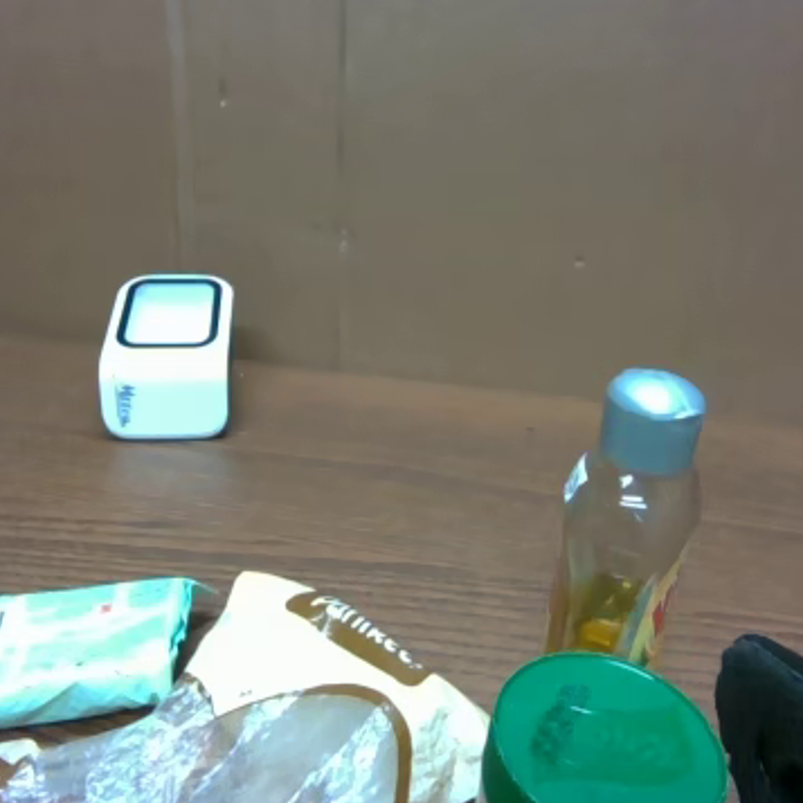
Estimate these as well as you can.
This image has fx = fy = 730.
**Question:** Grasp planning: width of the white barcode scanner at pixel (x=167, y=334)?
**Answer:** 8.7 cm

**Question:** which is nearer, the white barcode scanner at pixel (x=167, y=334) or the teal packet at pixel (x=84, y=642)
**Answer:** The teal packet

